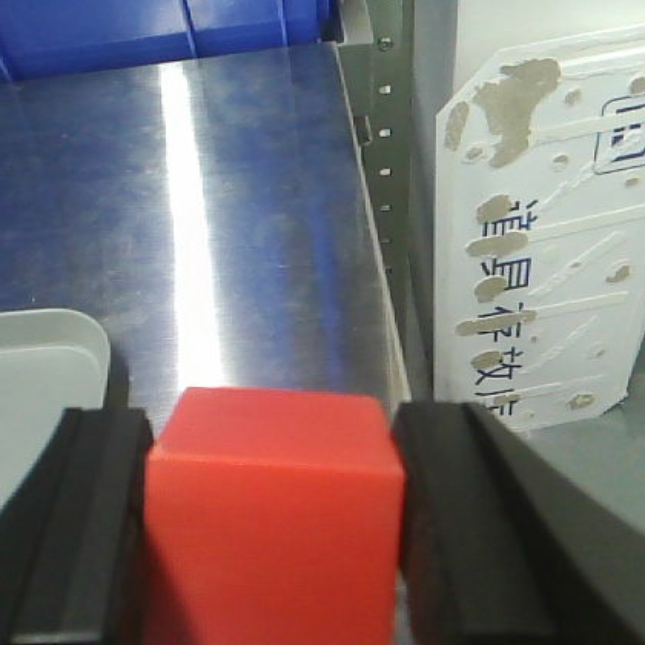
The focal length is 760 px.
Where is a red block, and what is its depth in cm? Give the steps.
Location: (275, 492)
Opposite edges: (146, 516), (400, 516)
Size in pixels = 400 − 146 = 254 px
Physical size ≈ 3.3 cm
Distance = focal length × physical size / size in pixels = 760 × 3.3 / 254 = 9.9 cm
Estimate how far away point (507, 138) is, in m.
0.82
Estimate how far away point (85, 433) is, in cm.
10.4
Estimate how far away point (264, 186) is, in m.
0.43
